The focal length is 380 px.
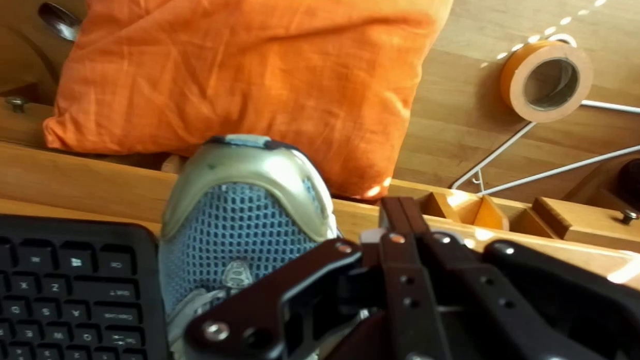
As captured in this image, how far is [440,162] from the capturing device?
67.9 centimetres

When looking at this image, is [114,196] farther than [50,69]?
No

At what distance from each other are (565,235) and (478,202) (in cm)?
11.1

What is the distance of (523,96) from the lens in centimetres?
58.0

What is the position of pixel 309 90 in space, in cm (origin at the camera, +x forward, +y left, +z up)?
(39.5, 1.0, 9.3)

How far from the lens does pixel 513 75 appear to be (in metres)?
0.570

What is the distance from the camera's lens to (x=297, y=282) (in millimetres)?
103

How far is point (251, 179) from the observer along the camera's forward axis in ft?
0.551

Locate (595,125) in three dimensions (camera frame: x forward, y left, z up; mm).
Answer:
(650, -475, 93)

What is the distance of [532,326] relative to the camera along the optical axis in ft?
0.256

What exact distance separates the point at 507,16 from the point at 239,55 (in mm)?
441

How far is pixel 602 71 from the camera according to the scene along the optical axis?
2.006ft

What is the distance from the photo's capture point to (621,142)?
0.662 m

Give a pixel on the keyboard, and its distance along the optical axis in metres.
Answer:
(68, 295), 0.242 metres

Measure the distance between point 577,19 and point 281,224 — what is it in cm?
63.2

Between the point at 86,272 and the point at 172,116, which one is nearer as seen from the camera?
the point at 86,272

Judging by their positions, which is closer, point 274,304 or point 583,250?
point 274,304

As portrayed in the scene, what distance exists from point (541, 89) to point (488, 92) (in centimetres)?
8.4
